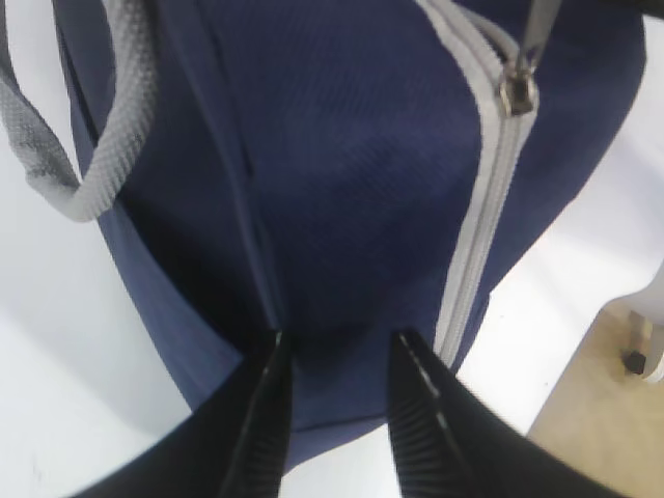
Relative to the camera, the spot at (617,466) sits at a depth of 1200 mm.
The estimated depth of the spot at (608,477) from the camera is 1183 mm.
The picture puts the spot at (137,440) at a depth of 269 mm.
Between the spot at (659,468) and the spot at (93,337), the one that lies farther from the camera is the spot at (659,468).
